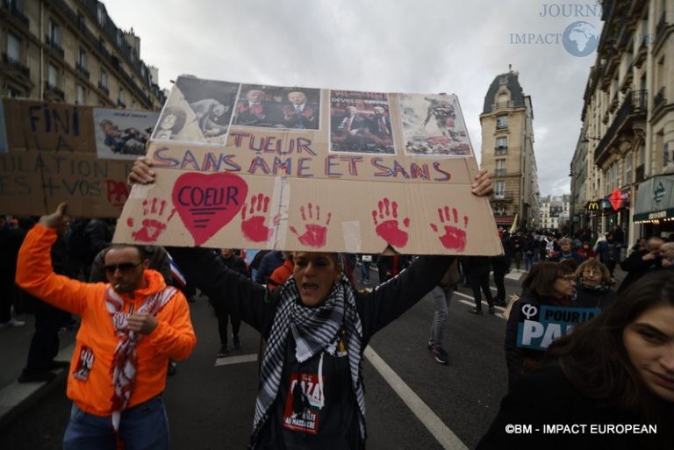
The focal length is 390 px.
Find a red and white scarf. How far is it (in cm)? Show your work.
Location: (128, 346)
Endpoints: (112, 426), (146, 296)
Size in the image = sqrt((146 - 112)**2 + (426 - 296)**2) = 134 px
Physical size ~ 48.7 cm
Distance = focal length * physical size / size in the image = 390 * 48.7 / 134 = 141.7 cm
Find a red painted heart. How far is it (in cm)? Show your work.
Location: (208, 202)
Endpoints: (180, 217), (244, 181)
Size in the image = sqrt((244 - 180)**2 + (217 - 181)**2) = 73 px
Physical size ~ 20.8 cm
Distance = focal length * physical size / size in the image = 390 * 20.8 / 73 = 111.1 cm
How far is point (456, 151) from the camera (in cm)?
122.5
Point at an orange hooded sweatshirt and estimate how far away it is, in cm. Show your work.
Location: (103, 330)
Endpoints: (20, 251), (164, 382)
Size in the image = sqrt((164 - 20)**2 + (382 - 251)**2) = 195 px
Physical size ~ 72.1 cm
Distance = focal length * physical size / size in the image = 390 * 72.1 / 195 = 144.2 cm
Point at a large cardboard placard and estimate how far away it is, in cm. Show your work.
Location: (310, 174)
Endpoints: (154, 166), (470, 179)
Size in the image = sqrt((470 - 154)**2 + (179 - 166)**2) = 316 px
Physical size ~ 93.3 cm
Distance = focal length * physical size / size in the image = 390 * 93.3 / 316 = 115.1 cm
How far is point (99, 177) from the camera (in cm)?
134.0
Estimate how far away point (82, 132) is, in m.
1.329
